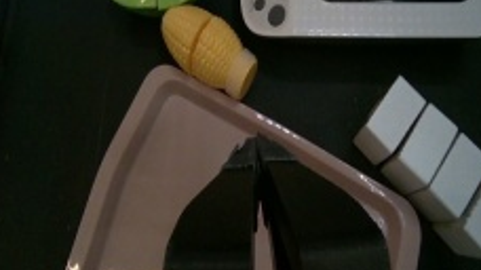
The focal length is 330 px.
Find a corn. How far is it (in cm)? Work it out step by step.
Pixel: (203, 45)
Opposite edges: (162, 23), (254, 74)
Span in the image = √((254 − 162)² + (74 − 23)²) = 105 px
Physical span ≈ 7.7 cm
Distance from the camera = focal length × physical span / span in the image = 330 × 7.7 / 105 = 24.2 cm
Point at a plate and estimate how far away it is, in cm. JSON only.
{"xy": [178, 133], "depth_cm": 25.8}
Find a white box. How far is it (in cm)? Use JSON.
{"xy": [397, 112], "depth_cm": 21.0}
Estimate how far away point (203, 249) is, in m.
0.074
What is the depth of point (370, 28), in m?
0.229
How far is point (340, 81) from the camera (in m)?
0.258
